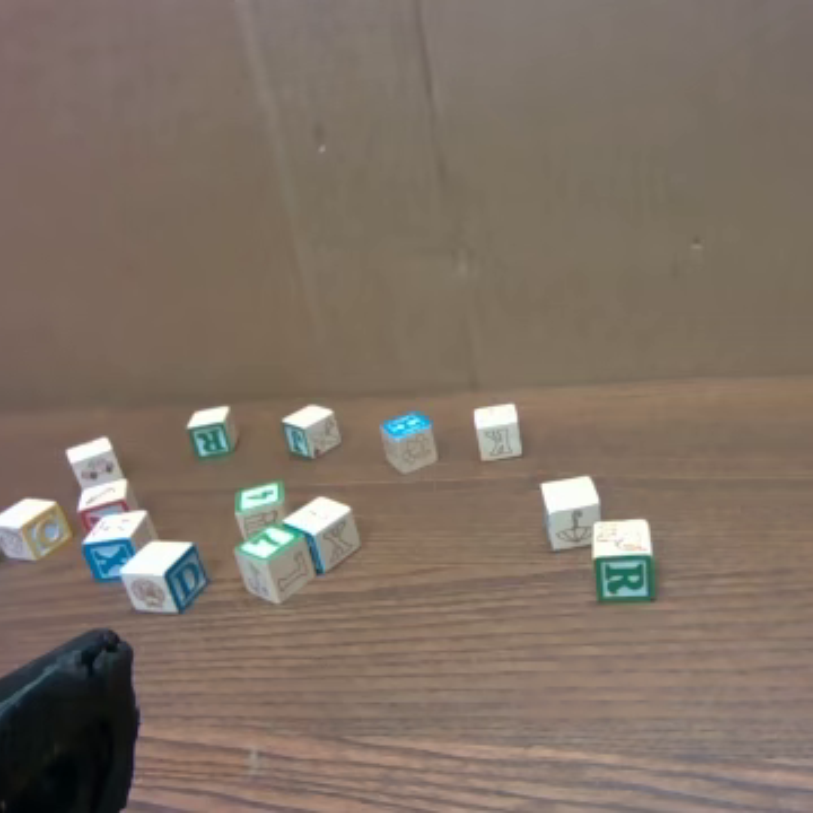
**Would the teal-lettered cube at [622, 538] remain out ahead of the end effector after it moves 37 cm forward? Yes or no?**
No

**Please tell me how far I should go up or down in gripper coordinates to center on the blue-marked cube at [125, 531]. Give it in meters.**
0.190 m down

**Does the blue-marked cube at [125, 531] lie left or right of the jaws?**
Left

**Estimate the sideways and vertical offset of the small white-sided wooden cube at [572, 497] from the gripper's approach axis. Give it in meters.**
0.030 m to the right, then 0.152 m down

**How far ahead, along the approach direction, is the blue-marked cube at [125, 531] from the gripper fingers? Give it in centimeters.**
Around 30.6 cm

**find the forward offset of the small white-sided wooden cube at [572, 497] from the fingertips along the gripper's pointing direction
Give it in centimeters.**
Around 28.8 cm

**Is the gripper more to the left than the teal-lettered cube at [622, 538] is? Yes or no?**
Yes

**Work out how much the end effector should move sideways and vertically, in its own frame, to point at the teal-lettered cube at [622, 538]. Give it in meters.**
0.052 m to the right, then 0.149 m down

